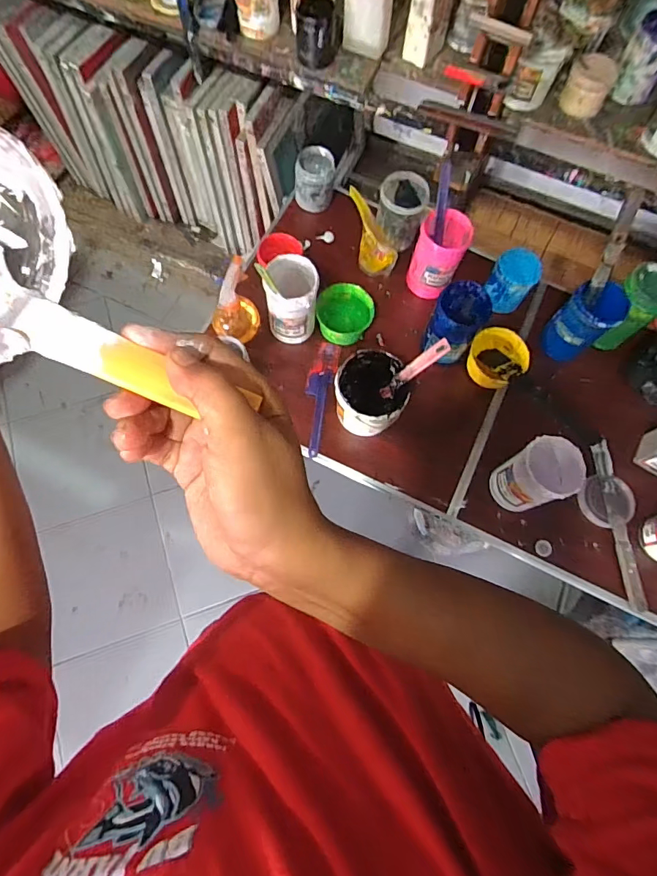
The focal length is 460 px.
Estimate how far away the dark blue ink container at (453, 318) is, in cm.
87.0
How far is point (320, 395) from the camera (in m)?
0.894
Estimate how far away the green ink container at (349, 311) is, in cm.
93.1
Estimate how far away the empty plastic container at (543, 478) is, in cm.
78.6
